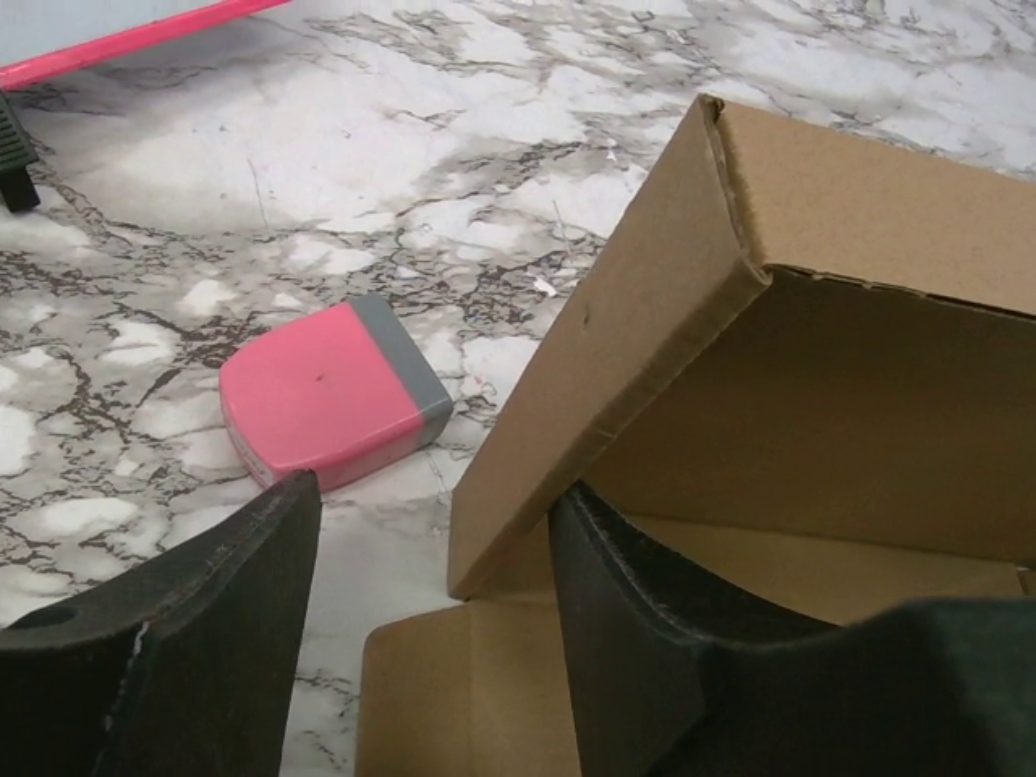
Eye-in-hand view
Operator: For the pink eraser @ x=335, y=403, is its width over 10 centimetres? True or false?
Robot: false
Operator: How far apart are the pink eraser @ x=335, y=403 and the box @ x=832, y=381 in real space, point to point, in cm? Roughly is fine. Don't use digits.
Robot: eleven centimetres
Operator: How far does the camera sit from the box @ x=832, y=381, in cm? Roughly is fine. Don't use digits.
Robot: thirteen centimetres
